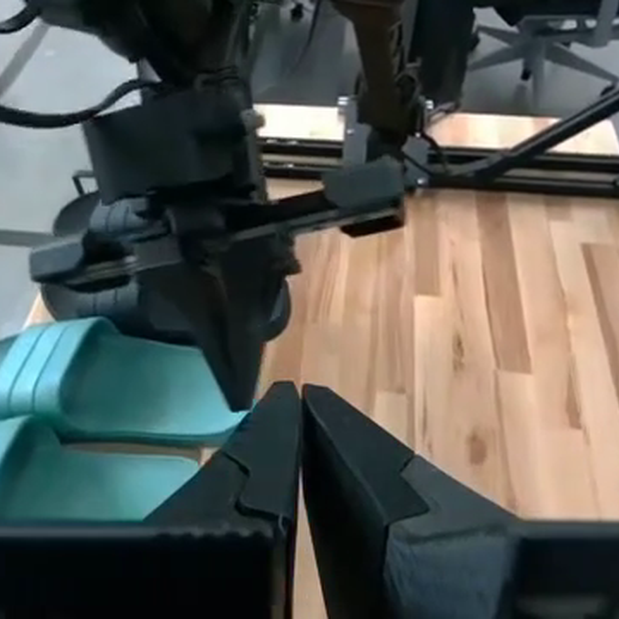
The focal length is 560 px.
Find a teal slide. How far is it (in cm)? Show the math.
Pixel: (117, 387)
Opposite edges: (94, 441), (98, 319)
Size in the image = sqrt((98 - 94)**2 + (441 - 319)**2) = 122 px
Physical size ~ 10.2 cm
Distance = focal length * physical size / size in the image = 560 * 10.2 / 122 = 46.8 cm
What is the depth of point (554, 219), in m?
0.794
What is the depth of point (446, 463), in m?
0.596
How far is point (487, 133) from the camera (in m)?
0.905
